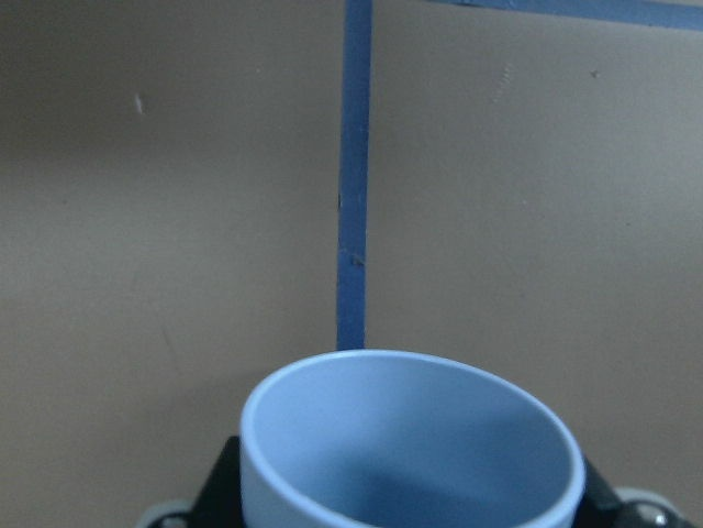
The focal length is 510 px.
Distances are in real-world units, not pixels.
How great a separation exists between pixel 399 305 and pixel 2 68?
0.159 m

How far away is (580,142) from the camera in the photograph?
19.6 cm

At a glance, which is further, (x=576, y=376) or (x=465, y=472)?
(x=576, y=376)

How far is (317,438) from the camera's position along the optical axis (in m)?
0.143

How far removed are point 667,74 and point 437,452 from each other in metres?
0.173

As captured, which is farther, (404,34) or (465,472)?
(404,34)

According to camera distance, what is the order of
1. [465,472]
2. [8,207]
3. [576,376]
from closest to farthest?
[465,472], [8,207], [576,376]

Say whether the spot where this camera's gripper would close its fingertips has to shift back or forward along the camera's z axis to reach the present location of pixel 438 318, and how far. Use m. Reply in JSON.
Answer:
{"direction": "forward", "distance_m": 0.028}

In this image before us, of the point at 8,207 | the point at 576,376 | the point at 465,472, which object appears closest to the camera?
the point at 465,472

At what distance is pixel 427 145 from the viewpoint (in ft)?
0.619

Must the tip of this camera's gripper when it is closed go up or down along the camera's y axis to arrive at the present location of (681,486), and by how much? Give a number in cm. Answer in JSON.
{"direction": "down", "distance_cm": 2.9}

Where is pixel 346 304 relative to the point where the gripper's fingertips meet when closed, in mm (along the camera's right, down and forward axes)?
(-14, -44, 24)

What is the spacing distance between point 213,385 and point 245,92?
0.341 ft

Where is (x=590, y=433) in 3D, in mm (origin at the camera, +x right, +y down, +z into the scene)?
(91, 64, 194)

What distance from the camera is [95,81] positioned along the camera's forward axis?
0.175m

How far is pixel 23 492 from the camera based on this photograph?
0.559 ft

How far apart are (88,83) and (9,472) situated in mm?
135

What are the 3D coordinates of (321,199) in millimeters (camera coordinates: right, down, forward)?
(-11, -24, 184)

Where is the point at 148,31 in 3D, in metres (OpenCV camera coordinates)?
(-0.071, -0.082, 0.178)

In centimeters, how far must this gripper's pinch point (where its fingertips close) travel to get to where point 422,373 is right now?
2.6

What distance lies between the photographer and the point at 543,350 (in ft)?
0.631

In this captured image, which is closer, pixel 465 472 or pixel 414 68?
pixel 465 472

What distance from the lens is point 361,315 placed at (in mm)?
185

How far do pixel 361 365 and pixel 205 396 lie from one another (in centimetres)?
5.8

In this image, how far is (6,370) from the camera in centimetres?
17.0

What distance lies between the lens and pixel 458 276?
0.189 m
